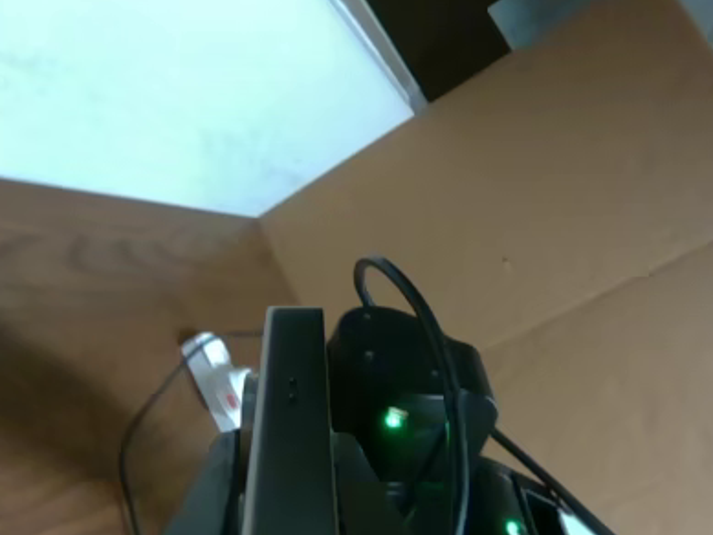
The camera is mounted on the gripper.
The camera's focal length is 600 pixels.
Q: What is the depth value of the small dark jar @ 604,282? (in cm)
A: not found
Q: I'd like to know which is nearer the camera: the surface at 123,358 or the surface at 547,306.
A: the surface at 123,358
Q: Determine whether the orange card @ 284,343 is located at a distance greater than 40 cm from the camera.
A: orange card not visible
